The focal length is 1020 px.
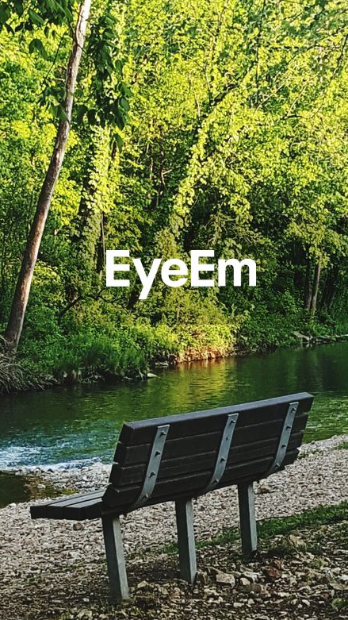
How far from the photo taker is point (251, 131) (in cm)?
3338

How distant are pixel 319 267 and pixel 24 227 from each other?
17.5 metres

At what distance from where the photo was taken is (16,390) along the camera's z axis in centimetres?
2455

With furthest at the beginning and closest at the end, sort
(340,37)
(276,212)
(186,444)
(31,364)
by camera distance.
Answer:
1. (276,212)
2. (31,364)
3. (340,37)
4. (186,444)

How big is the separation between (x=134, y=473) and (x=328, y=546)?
1.64m

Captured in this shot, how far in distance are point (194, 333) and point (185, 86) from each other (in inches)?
322

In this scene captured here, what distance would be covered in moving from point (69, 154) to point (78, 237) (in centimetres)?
259

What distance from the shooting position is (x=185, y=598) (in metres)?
5.80

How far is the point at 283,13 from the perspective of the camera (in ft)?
37.8

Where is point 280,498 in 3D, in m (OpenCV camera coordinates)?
(1.04, 1.83, 10.10)

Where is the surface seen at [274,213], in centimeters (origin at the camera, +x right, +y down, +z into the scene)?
(389, -374, 3959)

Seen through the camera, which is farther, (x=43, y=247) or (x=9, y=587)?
(x=43, y=247)

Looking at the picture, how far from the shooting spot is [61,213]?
2967cm

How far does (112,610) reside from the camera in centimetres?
570

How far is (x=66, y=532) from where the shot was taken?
360 inches

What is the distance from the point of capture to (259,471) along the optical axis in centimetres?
668

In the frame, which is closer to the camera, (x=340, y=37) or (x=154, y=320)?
(x=340, y=37)

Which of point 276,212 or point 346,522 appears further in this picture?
point 276,212

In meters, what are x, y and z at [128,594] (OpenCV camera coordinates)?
(-0.26, 1.61, 5.88)

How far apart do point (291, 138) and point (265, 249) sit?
4987 mm

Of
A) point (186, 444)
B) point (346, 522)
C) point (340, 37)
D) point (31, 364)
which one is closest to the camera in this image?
point (186, 444)

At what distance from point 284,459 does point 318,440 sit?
955 centimetres

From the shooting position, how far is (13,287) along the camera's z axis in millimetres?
27687
